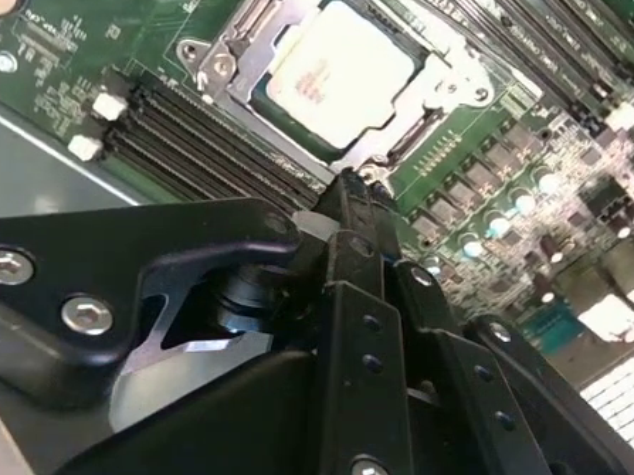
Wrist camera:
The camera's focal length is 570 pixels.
In camera coordinates, the surface at (264, 284) has a depth of 108 mm.
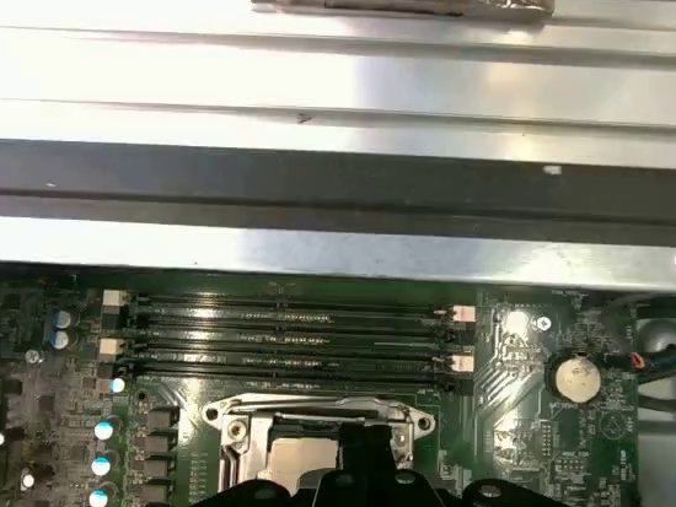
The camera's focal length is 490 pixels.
In camera coordinates, the surface at (616, 492) has a depth of 202 mm.
